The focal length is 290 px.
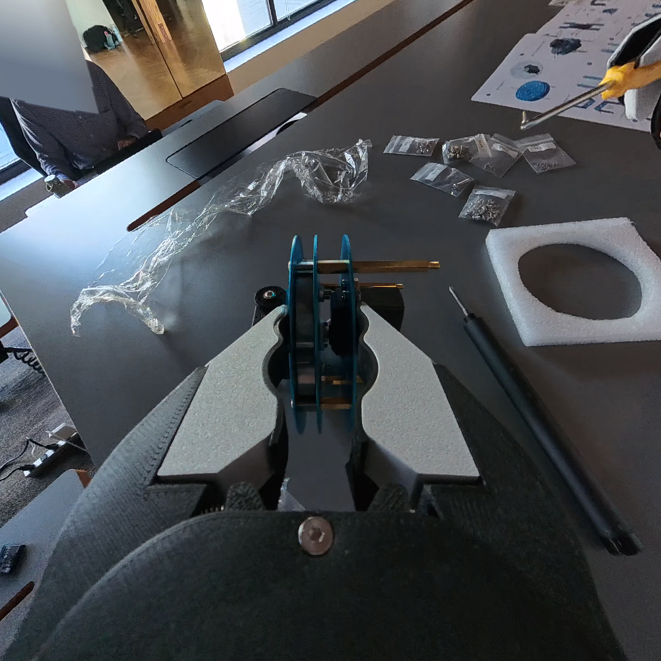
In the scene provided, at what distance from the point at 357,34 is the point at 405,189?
51.8 cm

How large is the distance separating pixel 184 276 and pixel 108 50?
3.919 metres

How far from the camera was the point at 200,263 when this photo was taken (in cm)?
32.1

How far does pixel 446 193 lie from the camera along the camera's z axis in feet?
1.079

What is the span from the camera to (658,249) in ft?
0.850

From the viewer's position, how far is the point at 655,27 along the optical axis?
0.189 m

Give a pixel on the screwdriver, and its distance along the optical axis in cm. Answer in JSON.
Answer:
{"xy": [566, 105], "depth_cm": 17.7}

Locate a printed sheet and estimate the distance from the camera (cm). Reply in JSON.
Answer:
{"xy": [563, 61], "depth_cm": 41.6}

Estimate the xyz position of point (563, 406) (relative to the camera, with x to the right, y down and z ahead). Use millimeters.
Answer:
(162, 52, 205)

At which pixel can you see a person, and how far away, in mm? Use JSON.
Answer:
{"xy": [76, 129], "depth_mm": 1473}

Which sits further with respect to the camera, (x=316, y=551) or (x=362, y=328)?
(x=362, y=328)

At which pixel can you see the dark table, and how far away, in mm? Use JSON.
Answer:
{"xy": [218, 271], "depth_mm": 311}

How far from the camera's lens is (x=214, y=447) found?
0.068 metres

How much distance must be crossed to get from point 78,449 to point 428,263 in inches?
76.57

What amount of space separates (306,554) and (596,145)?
48.9cm

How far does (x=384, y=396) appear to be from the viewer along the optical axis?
3.25 inches

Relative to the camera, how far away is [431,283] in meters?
0.270

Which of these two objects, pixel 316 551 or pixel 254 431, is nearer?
pixel 316 551

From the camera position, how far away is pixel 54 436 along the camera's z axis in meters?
1.380

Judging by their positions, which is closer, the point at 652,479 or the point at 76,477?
the point at 652,479

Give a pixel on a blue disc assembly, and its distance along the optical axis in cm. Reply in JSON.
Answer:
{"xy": [317, 324], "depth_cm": 13.1}

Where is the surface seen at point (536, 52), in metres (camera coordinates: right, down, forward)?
(0.300, -0.407, 0.434)
